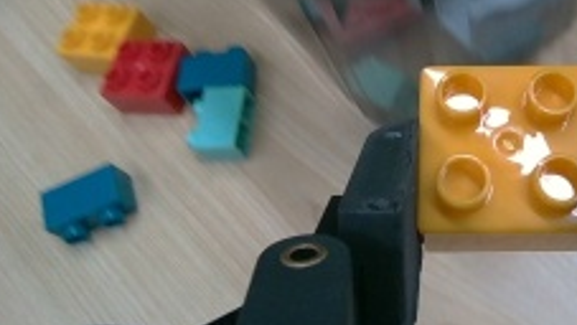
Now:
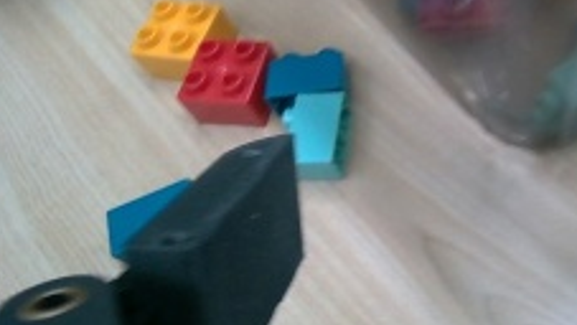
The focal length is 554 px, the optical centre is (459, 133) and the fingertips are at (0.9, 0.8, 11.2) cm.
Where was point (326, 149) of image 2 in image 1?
[229, 136]
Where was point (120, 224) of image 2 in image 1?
[53, 204]
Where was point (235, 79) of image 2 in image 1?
[149, 77]
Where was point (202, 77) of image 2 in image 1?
[121, 75]
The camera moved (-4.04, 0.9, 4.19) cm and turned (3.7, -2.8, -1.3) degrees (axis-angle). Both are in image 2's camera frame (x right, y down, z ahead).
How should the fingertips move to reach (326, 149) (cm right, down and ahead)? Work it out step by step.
Match in image 1: (229, 136)
Lens distortion: small
With the camera's turn undone = (229, 136) rotated by (-3.7, 2.8, 1.3) degrees = (259, 167)
Disparity in x = 259 − 326 = -67 px
Pixels from centre = 259 − 459 = -200 px
Depth = (focal length × move right − pixels from centre × move ahead) ÷ disparity = (554 × (-4.04) − (-200) × 4.19) ÷ (-67) = (-2238.16 − (-838)) ÷ (-67) = -1400.16 ÷ (-67) = 20.9 cm
Right of the camera = (x − centre x) × depth ÷ focal length = (326 − 459) × 20.9 ÷ 554 = -5.0 cm
Down from the camera = (y − centre y) × depth ÷ focal length = (149 − 133) × 20.9 ÷ 554 = 0.6 cm
Offset = (right, down, depth) − fingertips = (-5.0, 0.6, 20.9) − (0.9, 0.8, 11.2) = (-5.9, -0.2, 9.7) cm
If I closed now, would that point be between the fingertips? no
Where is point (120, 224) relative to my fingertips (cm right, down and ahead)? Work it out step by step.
Match in image 1: (53, 204)
Lens distortion: small, but the parallax is too slight for a reliable depth
Depth by eye ≈ 19.7 cm
Right of the camera ≈ -12.2 cm
Down from the camera ≈ 3.3 cm
Offset = (right, down, depth) − fingertips = (-12.2, 3.3, 19.7) − (0.9, 0.8, 11.2) = (-13.1, 2.5, 8.5) cm
If I closed now, would that point be between the fingertips? no
